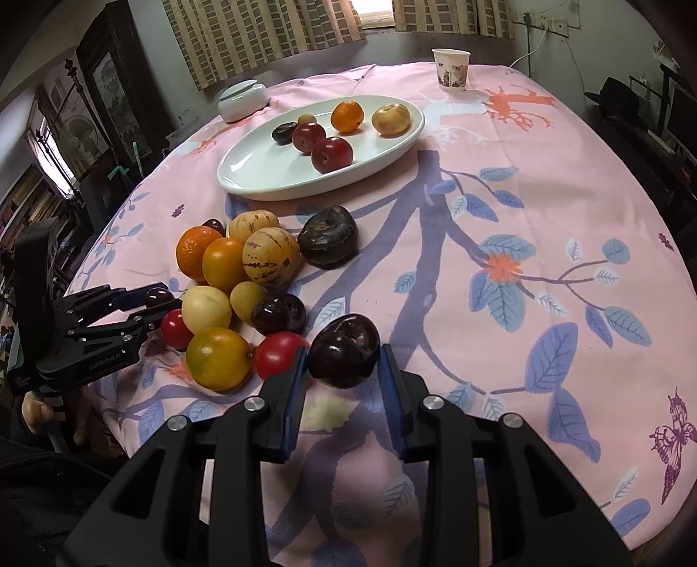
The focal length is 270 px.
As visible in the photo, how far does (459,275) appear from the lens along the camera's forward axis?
0.161 meters

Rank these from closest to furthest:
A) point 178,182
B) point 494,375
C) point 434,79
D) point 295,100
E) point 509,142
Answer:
1. point 494,375
2. point 509,142
3. point 178,182
4. point 434,79
5. point 295,100

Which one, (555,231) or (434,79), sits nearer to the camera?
(555,231)

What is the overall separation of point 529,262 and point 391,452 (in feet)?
0.479

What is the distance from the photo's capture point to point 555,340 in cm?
11.4

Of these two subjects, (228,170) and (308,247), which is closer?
(308,247)

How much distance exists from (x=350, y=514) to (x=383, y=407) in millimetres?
59

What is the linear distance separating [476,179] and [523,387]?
0.571 feet

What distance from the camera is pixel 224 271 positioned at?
6.93 inches

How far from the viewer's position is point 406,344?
14.5 cm

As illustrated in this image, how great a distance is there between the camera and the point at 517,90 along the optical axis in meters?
0.321

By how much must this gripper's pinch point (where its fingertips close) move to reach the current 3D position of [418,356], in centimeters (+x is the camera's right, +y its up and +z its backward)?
(3.9, -0.3, -1.0)

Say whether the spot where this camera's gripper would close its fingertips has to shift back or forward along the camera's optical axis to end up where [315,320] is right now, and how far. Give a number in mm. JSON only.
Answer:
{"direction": "forward", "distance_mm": 40}

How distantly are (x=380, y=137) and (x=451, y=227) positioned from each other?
17.1 cm

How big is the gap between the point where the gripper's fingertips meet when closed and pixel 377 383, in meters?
0.024

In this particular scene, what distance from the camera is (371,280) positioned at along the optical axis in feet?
0.580

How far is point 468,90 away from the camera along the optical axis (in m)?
0.358

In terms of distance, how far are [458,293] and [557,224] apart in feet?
0.374

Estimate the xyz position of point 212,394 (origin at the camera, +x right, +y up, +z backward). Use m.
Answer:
(-0.085, -0.070, -0.147)

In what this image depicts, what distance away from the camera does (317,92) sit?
505mm

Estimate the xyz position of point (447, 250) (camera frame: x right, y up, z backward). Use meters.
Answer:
(0.071, 0.024, -0.176)

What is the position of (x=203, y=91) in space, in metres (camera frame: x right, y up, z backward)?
(-0.825, 1.124, -1.092)

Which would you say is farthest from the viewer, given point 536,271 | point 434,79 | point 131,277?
point 434,79

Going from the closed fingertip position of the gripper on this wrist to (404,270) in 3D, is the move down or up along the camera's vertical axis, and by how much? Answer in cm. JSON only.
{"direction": "up", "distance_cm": 4.6}

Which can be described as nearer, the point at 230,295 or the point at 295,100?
the point at 230,295

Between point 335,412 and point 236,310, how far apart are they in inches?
3.61

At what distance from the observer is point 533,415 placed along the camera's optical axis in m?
0.098
